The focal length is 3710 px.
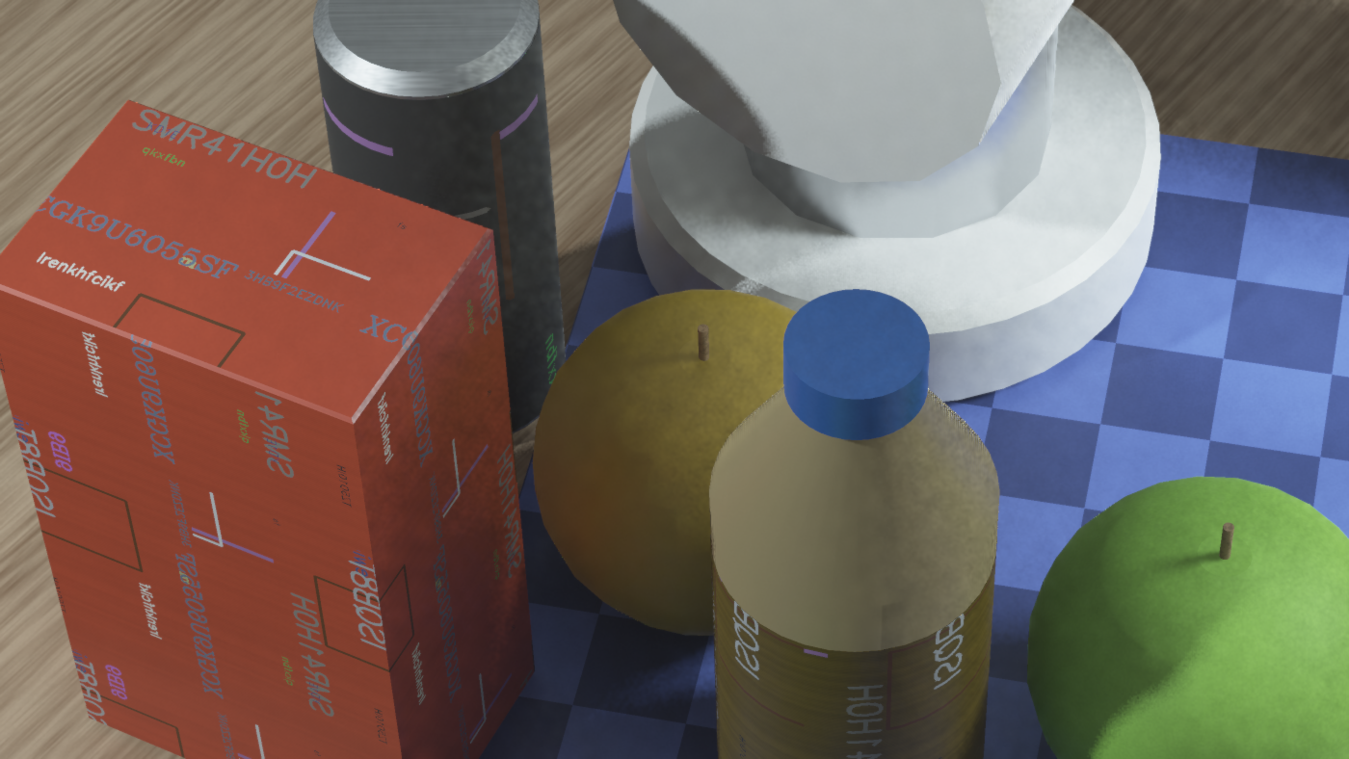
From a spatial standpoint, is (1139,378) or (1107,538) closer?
(1107,538)

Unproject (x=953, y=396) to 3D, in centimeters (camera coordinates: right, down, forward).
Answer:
(7.1, 0.4, 95.1)

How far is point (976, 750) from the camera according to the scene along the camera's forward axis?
0.849 meters

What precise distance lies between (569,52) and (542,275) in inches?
5.62

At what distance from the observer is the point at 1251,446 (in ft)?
3.100

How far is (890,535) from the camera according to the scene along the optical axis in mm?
773

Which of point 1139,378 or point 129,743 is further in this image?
point 1139,378

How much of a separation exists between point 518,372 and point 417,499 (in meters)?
0.141

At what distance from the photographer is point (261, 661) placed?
83.8 cm

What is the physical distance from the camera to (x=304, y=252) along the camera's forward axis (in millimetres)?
780

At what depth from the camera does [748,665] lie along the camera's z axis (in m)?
0.811

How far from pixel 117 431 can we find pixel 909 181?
23.2cm

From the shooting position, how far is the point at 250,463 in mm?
780

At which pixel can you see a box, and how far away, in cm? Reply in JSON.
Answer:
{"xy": [268, 452], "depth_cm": 77.3}

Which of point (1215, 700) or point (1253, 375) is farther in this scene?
point (1253, 375)

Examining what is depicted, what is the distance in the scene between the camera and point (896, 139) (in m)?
0.886

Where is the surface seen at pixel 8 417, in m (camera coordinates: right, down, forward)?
(-0.173, 0.010, 0.963)

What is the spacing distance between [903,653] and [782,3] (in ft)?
0.553
